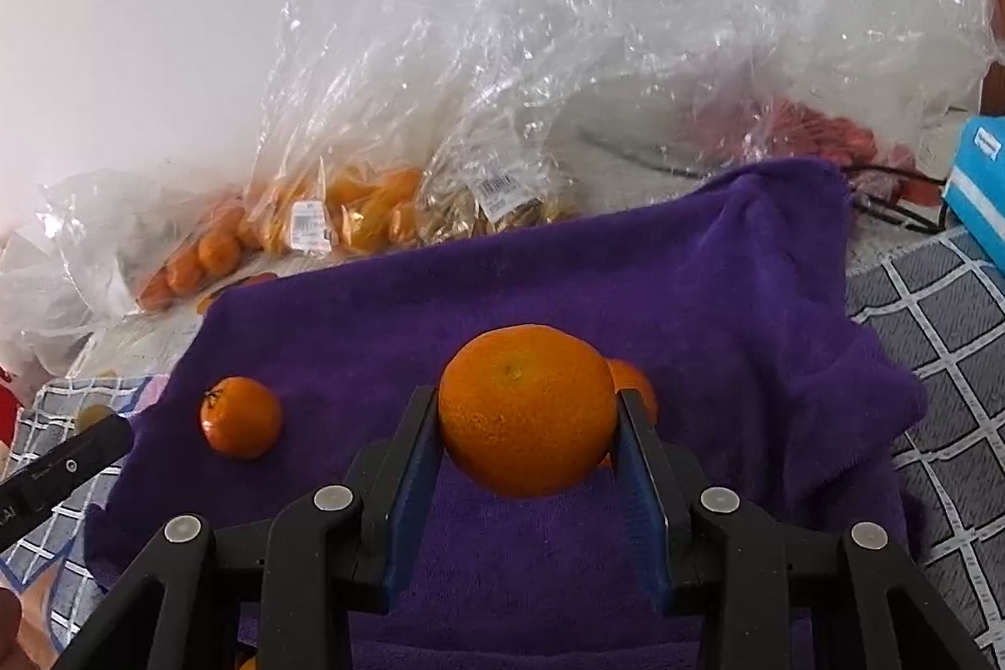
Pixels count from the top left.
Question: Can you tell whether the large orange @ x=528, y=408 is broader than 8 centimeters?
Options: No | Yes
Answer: No

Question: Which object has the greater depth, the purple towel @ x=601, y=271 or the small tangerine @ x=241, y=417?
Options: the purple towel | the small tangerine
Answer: the purple towel

